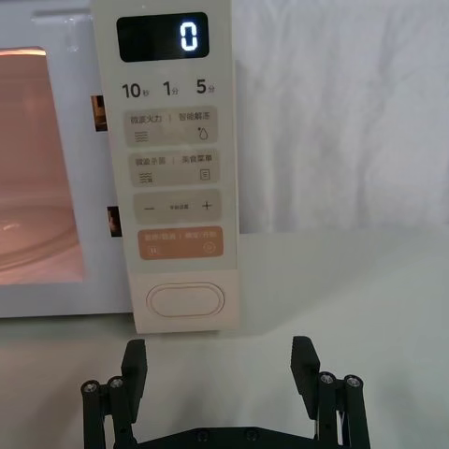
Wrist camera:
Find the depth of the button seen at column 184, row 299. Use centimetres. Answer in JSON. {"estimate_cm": 27.1}
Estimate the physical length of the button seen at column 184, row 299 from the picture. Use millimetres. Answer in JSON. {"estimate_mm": 56}
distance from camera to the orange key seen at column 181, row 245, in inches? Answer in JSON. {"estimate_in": 10.0}
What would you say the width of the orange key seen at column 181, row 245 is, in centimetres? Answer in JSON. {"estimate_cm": 2.2}
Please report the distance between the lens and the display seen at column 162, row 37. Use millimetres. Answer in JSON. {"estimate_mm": 210}
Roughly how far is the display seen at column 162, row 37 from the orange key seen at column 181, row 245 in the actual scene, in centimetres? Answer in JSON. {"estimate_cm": 12.9}
